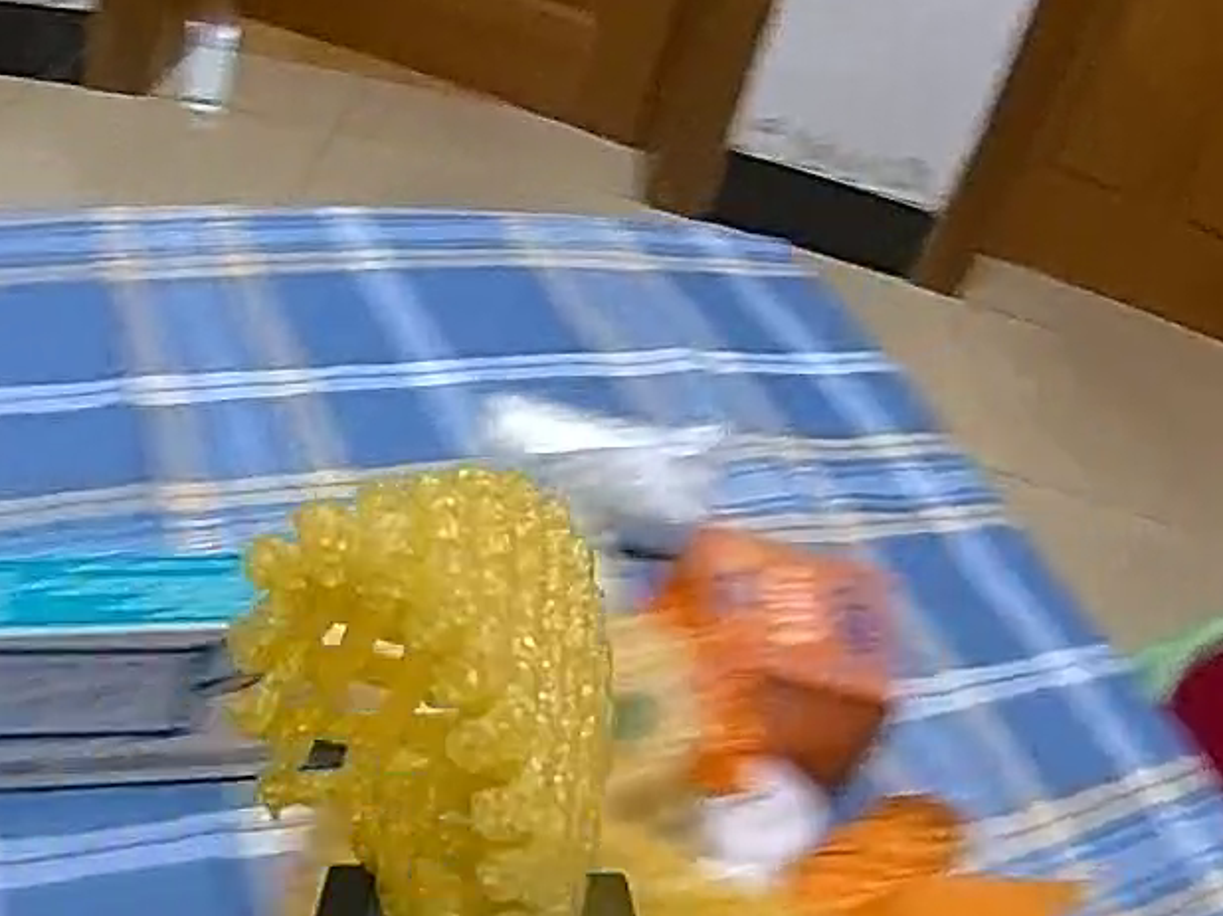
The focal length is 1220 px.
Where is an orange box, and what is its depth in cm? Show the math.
Pixel: (786, 628)
Opposite edges: (674, 576), (887, 697)
Span in the image = √((887 - 674)² + (697 - 576)²) = 245 px
True span ≈ 5.4 cm
Distance = focal length · true span / span in the image = 1220 · 5.4 / 245 = 26.9 cm
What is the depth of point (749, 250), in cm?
49.5
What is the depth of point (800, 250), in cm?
181.3
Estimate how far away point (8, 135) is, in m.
1.567
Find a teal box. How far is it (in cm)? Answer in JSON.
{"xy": [6, 663], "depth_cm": 21.3}
